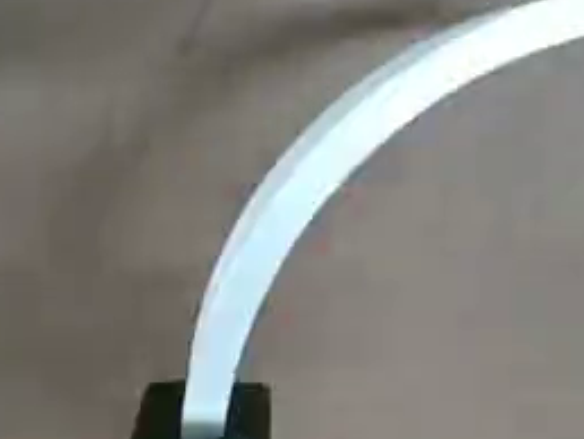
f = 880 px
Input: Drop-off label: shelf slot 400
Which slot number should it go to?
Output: Slot 400
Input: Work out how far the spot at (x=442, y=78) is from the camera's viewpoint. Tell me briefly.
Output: Approximately 12.6 centimetres.
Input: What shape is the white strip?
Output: A curved arc
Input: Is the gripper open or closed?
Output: Can't tell from this view
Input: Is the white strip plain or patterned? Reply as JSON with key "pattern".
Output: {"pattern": "plain"}
